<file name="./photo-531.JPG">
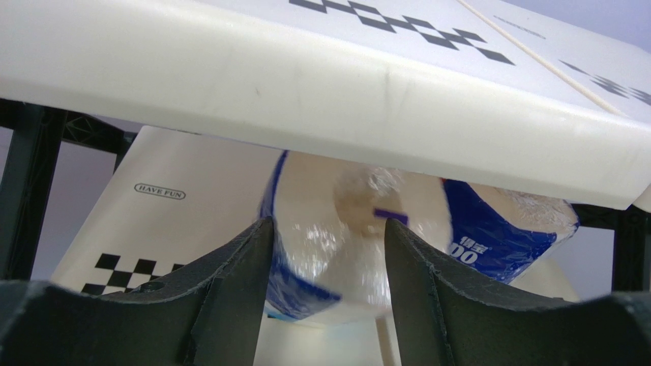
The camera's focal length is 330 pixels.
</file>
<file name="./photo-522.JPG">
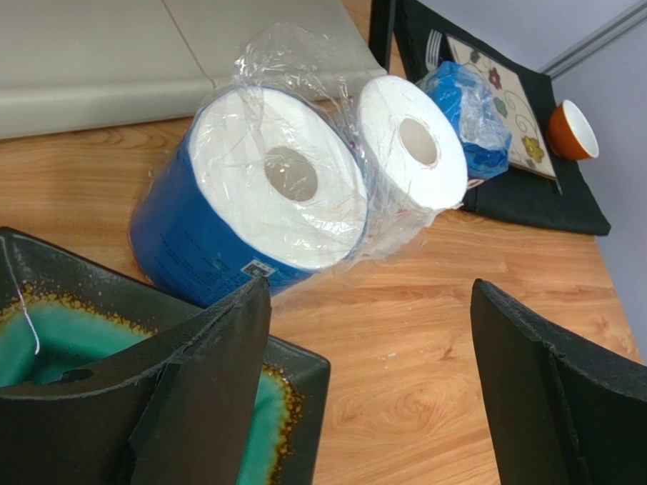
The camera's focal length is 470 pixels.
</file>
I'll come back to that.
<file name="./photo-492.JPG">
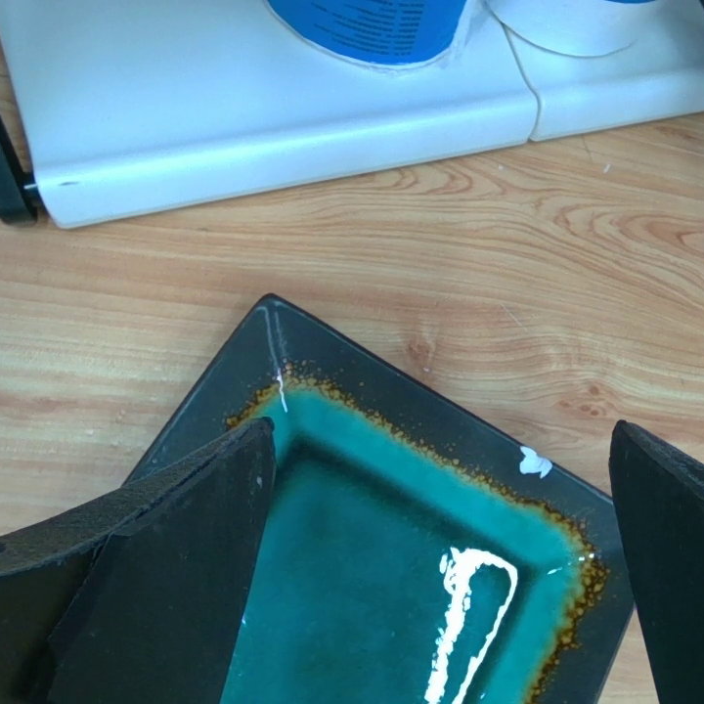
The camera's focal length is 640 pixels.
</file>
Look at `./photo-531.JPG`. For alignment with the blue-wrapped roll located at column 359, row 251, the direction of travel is right.
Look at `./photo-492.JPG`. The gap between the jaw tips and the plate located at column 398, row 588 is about 14 cm.
